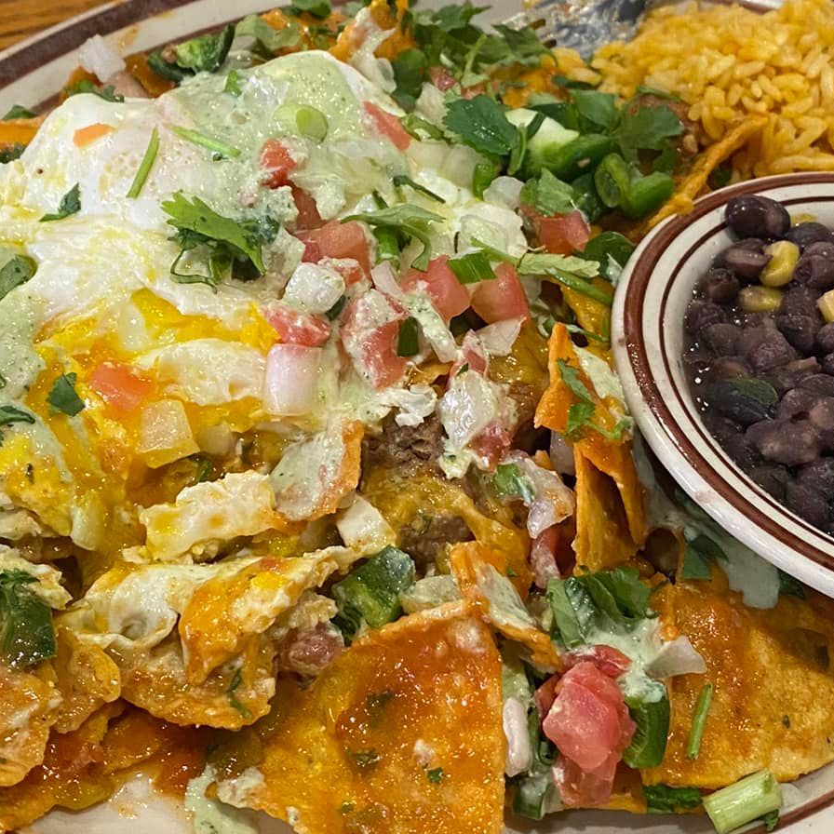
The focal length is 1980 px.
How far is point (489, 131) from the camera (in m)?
0.485
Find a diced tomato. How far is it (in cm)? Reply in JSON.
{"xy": [589, 717], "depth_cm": 38.8}
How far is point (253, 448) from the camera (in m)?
0.419
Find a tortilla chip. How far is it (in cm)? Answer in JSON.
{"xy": [396, 772], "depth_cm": 39.0}
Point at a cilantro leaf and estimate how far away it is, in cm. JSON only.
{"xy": [215, 242], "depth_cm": 42.3}
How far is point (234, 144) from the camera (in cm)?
44.9
